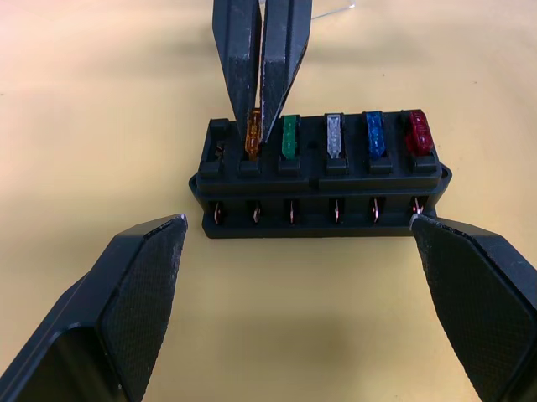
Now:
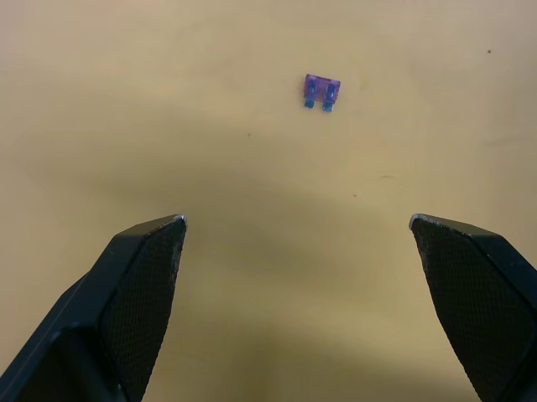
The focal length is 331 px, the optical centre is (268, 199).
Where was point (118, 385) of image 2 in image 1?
on the gripper
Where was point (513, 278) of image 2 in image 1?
on the gripper
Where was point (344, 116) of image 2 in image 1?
out of view
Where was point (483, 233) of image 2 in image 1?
on the gripper
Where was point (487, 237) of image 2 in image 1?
on the gripper
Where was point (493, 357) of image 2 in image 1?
on the gripper
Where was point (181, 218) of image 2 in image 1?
on the gripper
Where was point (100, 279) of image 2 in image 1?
on the gripper
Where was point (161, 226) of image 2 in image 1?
on the gripper
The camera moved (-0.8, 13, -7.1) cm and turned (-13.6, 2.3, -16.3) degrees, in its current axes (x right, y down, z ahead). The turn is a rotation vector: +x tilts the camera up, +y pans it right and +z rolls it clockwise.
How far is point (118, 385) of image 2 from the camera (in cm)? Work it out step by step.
Same point in image 1: it moves with the camera, so can't triangulate
Depth ≈ 6.1 cm
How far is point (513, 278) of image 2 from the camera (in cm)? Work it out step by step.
Same point in image 1: it moves with the camera, so can't triangulate
Depth ≈ 6.3 cm
